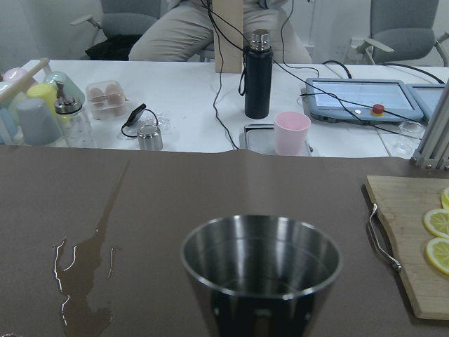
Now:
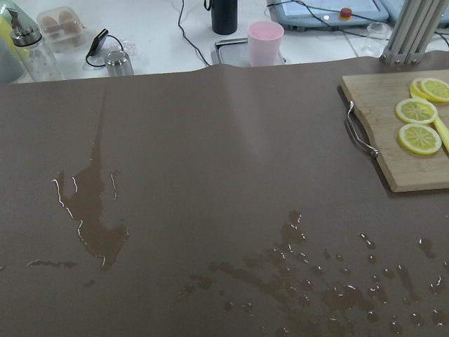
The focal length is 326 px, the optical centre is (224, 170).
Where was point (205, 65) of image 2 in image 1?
[232, 147]
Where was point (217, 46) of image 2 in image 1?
[246, 129]
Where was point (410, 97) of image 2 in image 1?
[441, 207]
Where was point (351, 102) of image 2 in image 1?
[374, 205]
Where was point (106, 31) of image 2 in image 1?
[144, 106]
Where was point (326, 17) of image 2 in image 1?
[358, 112]
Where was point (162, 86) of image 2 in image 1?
[182, 164]
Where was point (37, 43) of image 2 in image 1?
[76, 113]
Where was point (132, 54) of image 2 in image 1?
[165, 128]
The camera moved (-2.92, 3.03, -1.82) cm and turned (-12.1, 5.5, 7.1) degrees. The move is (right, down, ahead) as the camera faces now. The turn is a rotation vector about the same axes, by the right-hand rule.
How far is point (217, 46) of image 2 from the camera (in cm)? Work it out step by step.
In image 1: (246, 129)
Lens distortion: small
With the camera's turn undone = (246, 129) rotated by (12.1, -5.5, -7.1) degrees = (205, 56)
Parallax in x = 205 - 217 = -12 px
Pixels from centre = 205 - 224 = -19 px
Depth = (focal length · move right - pixels from centre · move ahead) / parallax = (326 · (-2.92) - (-19) · (-1.82)) / (-12) = (-951.92 - 34.58) / (-12) = -986.5 / (-12) = 82.2 cm
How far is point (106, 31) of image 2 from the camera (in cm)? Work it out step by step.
In image 1: (144, 106)
Lens distortion: small
With the camera's turn undone = (144, 106) rotated by (12.1, -5.5, -7.1) degrees = (91, 41)
Parallax in x = 91 - 106 = -15 px
Pixels from centre = 91 - 224 = -133 px
Depth = (focal length · move right - pixels from centre · move ahead) / parallax = (326 · (-2.92) - (-133) · (-1.82)) / (-15) = (-951.92 - 242.06) / (-15) = -1193.98 / (-15) = 79.6 cm
